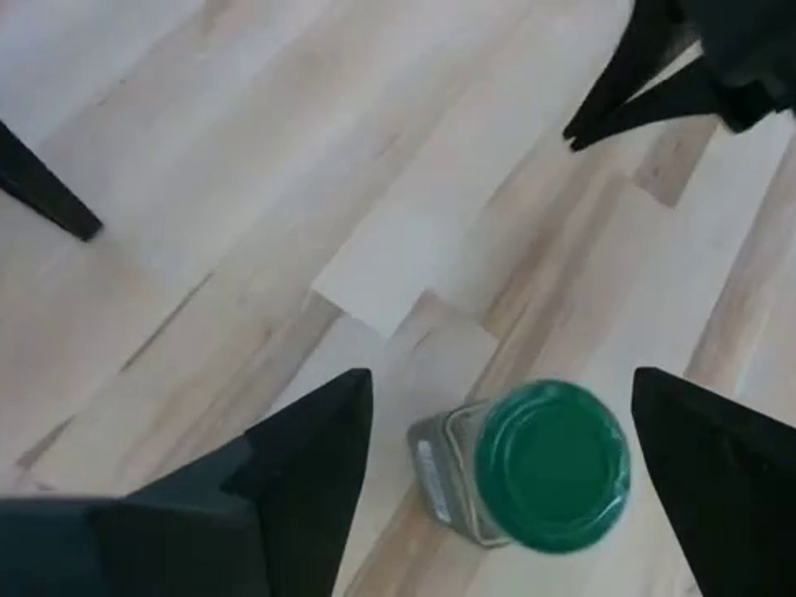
**Question:** You're looking through the wrist camera. How would you move to aim straight at the green lid near (551,445)?
**Answer:** right: 1.3cm and down: 2.6cm

**Question:** Tell me how far into the scene the green lid near (551,445) sits, measured from the camera.
**Answer:** approximately 13.7cm

